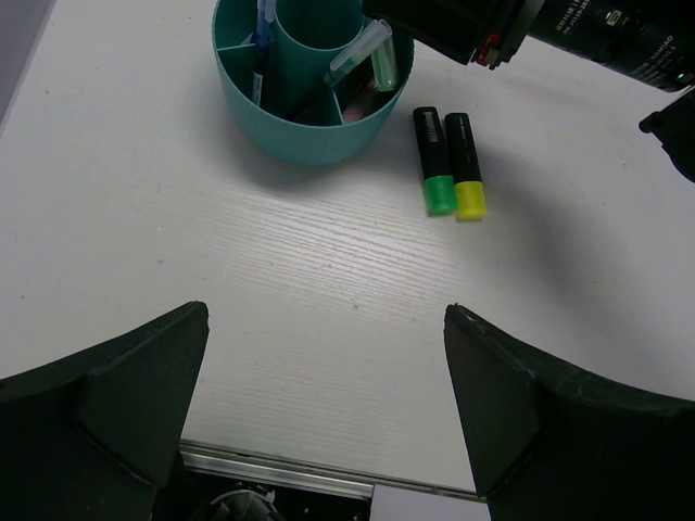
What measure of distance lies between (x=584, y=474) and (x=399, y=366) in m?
0.31

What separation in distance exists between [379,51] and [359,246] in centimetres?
16.1

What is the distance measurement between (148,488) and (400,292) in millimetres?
297

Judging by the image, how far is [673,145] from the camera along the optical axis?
9.82 inches

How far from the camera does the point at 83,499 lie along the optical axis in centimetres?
8.1

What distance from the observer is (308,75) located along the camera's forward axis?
11.61 inches

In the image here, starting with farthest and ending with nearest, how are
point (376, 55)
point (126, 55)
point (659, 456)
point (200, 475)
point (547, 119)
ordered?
point (547, 119) > point (126, 55) > point (200, 475) > point (376, 55) > point (659, 456)

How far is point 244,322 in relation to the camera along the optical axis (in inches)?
14.12

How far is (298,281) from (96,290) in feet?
0.54

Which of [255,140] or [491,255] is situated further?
[491,255]

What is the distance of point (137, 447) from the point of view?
0.330 ft

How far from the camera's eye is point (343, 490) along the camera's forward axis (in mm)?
346

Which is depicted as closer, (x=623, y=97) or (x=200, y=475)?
(x=200, y=475)

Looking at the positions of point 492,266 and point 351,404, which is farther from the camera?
point 492,266

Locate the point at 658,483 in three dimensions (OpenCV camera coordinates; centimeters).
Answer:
(4.0, 2.7, 5.3)

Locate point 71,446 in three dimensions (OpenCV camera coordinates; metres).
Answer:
(-0.049, 0.033, 0.077)

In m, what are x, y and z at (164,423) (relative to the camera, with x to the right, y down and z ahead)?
(-0.047, 0.043, 0.115)

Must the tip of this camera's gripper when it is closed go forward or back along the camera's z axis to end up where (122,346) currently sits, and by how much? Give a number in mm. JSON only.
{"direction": "back", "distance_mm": 49}

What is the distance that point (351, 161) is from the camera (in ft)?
1.30

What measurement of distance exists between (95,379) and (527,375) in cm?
8.5

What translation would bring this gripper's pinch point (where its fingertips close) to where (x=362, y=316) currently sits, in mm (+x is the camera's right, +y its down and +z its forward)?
(25, 29, 224)

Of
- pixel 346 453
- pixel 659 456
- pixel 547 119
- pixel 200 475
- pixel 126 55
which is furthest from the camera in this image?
pixel 547 119

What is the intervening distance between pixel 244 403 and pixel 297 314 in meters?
0.08

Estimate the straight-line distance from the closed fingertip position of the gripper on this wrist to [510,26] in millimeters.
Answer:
211

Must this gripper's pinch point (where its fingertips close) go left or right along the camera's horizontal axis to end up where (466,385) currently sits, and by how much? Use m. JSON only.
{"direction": "right", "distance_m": 0.042}

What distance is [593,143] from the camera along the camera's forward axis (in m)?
0.44

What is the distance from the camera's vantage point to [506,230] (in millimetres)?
408
